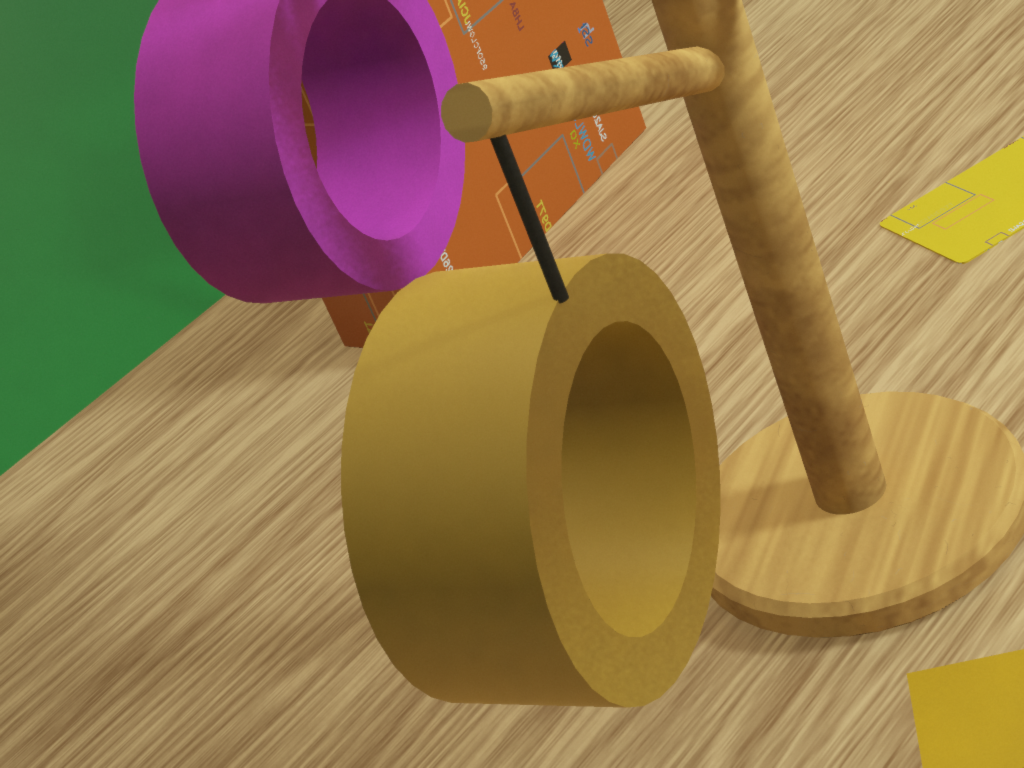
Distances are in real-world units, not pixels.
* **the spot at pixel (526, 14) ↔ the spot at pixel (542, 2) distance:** 1.3 centimetres.
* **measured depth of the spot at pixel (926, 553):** 53.4 centimetres.
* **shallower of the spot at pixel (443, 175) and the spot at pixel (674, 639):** The spot at pixel (674, 639).
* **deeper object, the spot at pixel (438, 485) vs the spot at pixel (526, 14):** The spot at pixel (526, 14).
